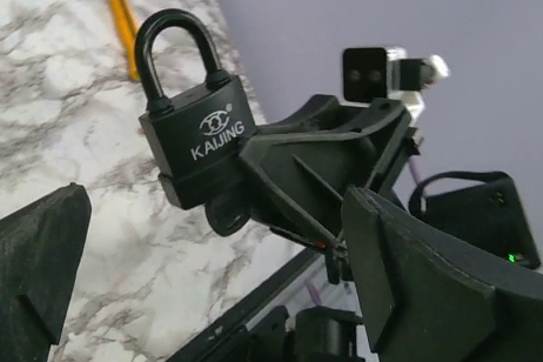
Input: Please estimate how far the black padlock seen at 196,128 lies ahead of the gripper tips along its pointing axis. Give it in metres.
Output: 0.058 metres or so.
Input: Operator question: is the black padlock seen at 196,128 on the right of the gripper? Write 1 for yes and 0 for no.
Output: 0
